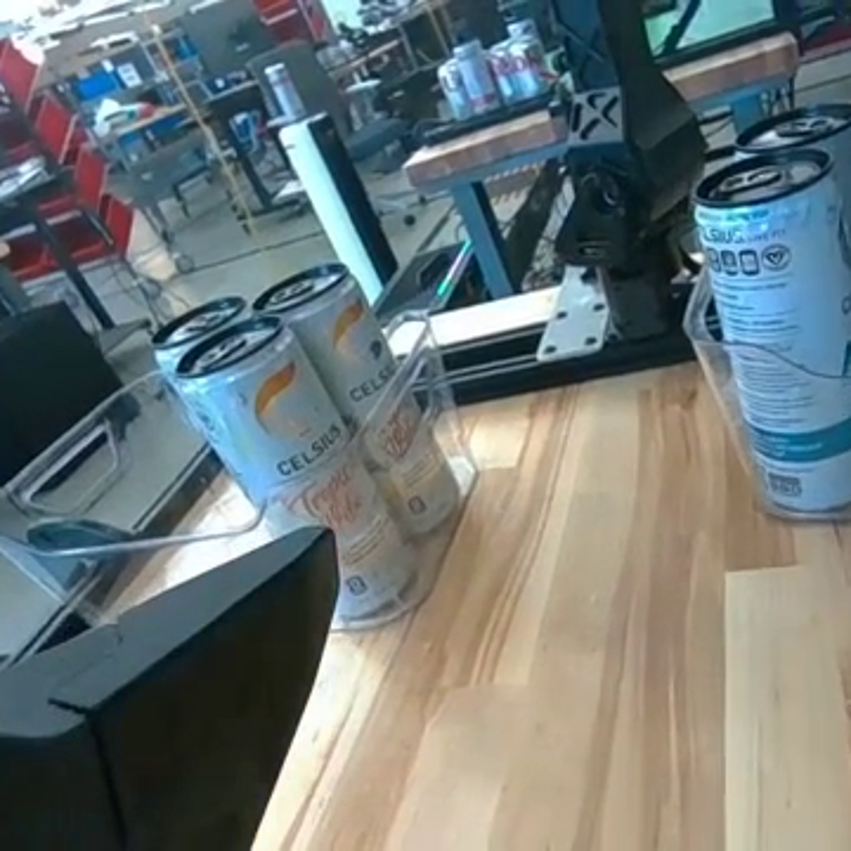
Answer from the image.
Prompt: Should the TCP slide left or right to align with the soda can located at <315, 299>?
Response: left

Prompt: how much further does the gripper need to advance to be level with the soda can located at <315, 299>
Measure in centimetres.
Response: 28.1 centimetres

